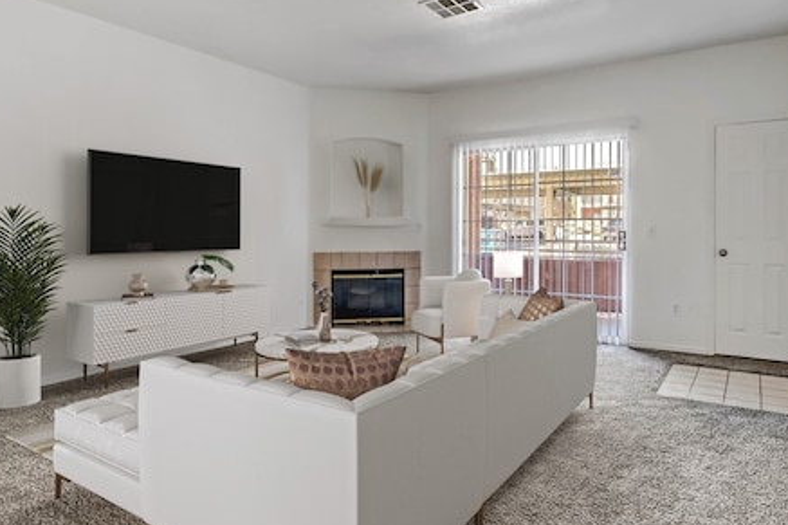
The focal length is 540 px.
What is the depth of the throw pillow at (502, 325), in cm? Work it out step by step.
Edge pixels: (487, 337), (518, 318)
Physical size ≈ 22.8 cm
Size in the image = √((518 - 487)² + (337 - 318)²) = 36 px
Depth = focal length · physical size / size in the image = 540 · 22.8 / 36 = 342.0 cm
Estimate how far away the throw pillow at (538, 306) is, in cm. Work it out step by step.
Edge pixels: (517, 318), (563, 298)
Physical size ≈ 30.7 cm
Size in the image = √((563 - 517)² + (318 - 298)²) = 50 px
Depth = focal length · physical size / size in the image = 540 · 30.7 / 50 = 331.6 cm
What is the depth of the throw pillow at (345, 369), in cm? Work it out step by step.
Edge pixels: (287, 364), (404, 359)
Physical size ≈ 37.1 cm
Size in the image = √((404 - 287)² + (364 - 359)²) = 117 px
Depth = focal length · physical size / size in the image = 540 · 37.1 / 117 = 171.2 cm
